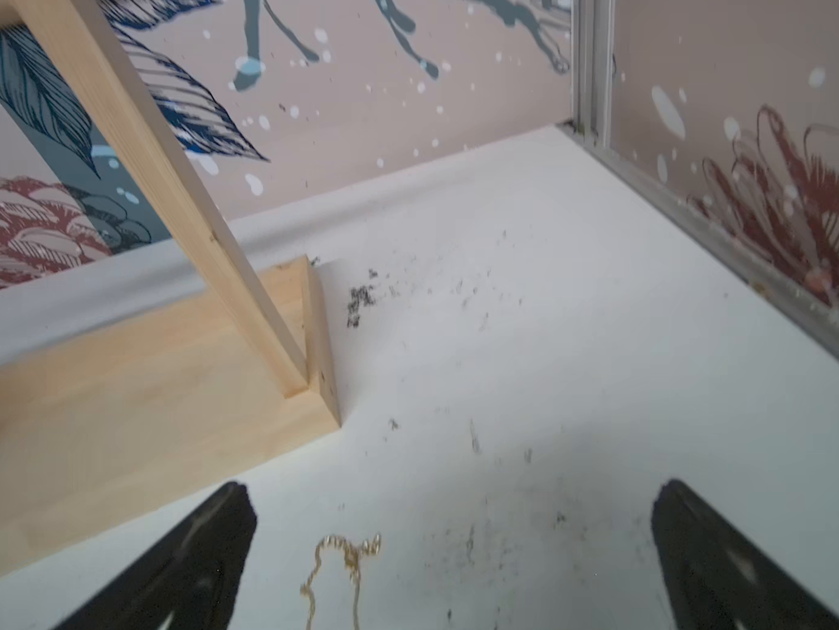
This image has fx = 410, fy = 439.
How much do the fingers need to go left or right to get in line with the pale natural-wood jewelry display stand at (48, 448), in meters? 0.300 meters to the left
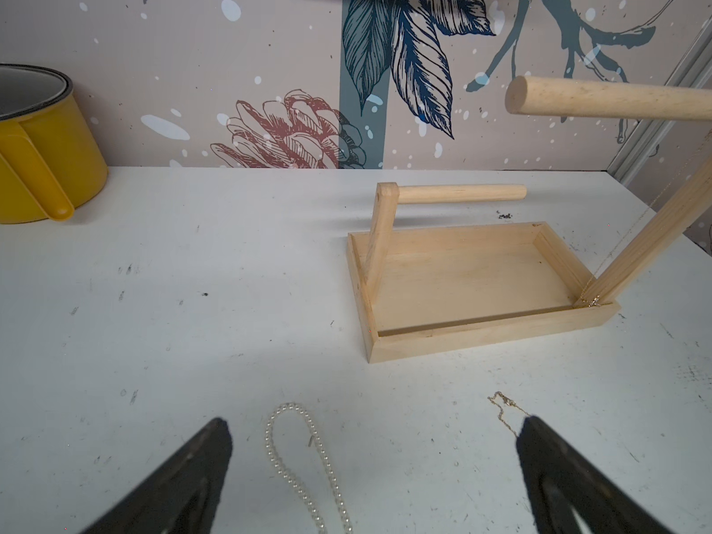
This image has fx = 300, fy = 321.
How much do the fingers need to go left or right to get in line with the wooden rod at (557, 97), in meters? 0.100 meters to the right
